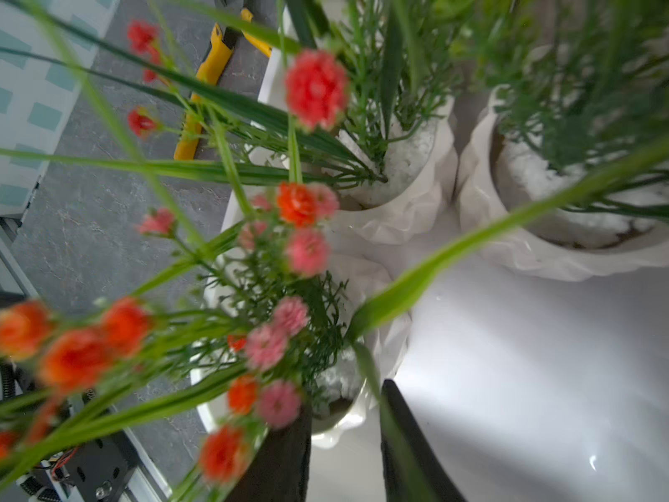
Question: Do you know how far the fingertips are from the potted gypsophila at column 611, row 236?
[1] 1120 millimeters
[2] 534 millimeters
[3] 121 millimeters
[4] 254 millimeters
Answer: [3]

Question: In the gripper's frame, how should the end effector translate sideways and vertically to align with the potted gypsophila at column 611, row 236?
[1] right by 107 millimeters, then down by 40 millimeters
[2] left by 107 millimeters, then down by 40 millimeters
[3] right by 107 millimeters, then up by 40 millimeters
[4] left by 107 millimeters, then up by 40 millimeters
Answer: [3]

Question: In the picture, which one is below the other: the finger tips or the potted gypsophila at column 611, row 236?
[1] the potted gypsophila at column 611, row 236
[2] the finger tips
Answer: [2]

